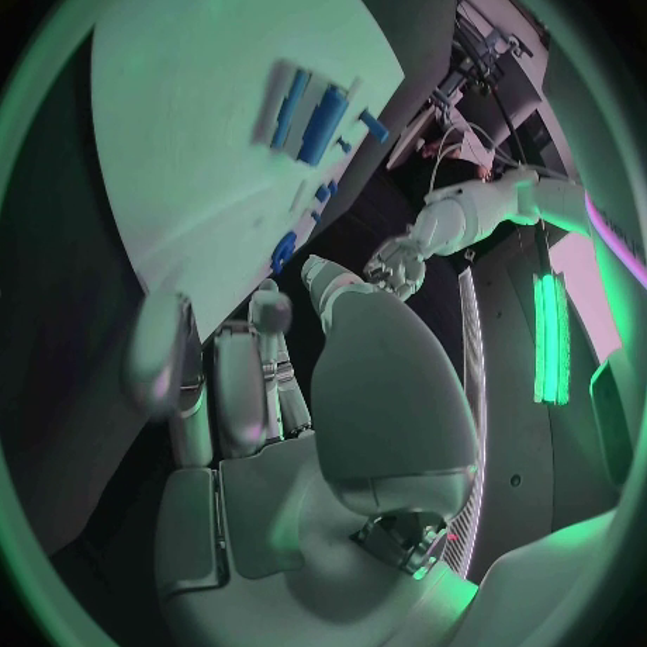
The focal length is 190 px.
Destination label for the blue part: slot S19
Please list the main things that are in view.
Robotic hand, robot arm, white table, blue parts, green light

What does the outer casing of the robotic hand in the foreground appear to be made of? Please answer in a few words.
Smooth, hard plastic

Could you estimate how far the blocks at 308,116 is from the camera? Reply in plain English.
Relative to the camera, the blocks at 308,116 sits at a depth of 11.3 cm.

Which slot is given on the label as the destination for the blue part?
The blue part should go in slot S19.

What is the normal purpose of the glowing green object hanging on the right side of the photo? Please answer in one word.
Lighting

